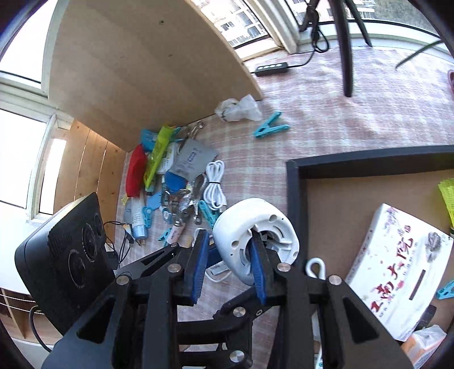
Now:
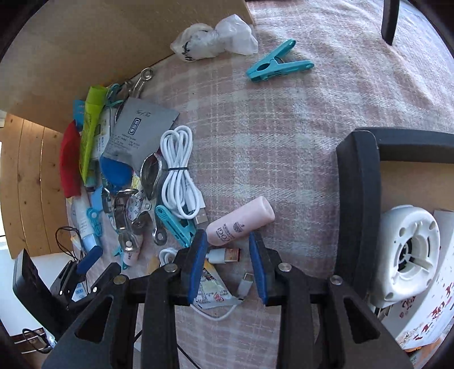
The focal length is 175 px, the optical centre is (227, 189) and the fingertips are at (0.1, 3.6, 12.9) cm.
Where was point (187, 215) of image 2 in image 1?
[216, 207]
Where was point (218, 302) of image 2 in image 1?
[224, 266]
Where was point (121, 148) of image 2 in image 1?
[182, 168]
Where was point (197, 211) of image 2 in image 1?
[221, 205]
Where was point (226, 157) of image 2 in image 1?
[240, 179]
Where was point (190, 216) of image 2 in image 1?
[217, 207]
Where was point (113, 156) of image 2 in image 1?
[177, 172]
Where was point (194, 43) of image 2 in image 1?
[228, 112]
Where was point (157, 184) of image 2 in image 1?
[201, 190]
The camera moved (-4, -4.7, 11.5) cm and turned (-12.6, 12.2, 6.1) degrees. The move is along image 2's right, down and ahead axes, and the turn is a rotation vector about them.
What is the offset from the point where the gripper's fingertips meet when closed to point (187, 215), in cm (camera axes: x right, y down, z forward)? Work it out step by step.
Match in image 1: (216, 207)
Lens distortion: small
With the camera's turn undone = (216, 207) rotated by (12.6, -12.2, -6.1) degrees = (177, 171)
Disparity in y = 171 − 215 = -44 px
Pixels from centre = 171 − 189 = -18 px
Depth = (focal length × move down − pixels from centre × move ahead) / disparity = (175 × (-4.7) − (-18) × 11.5) / (-44) = (-822.5 − (-207)) / (-44) = -615.5 / (-44) = 14.0 cm
Right of the camera ≈ -3.3 cm
Down from the camera ≈ 2.2 cm
Offset = (right, down, depth) − fingertips = (-3.3, 2.2, 14.0) − (0.1, 3.6, 12.9) = (-3.4, -1.4, 1.1) cm
Would the fingertips close on that exact spot? maybe
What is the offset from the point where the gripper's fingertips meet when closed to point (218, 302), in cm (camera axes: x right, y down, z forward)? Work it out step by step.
Match in image 1: (224, 266)
Lens distortion: too large to triangulate
Estimated depth ≈ 14.2 cm
Right of the camera ≈ -0.9 cm
Down from the camera ≈ 10.8 cm
Offset = (right, down, depth) − fingertips = (-0.9, 10.8, 14.2) − (0.1, 3.6, 12.9) = (-1.0, 7.2, 1.3) cm
Would the fingertips close on that exact spot? no
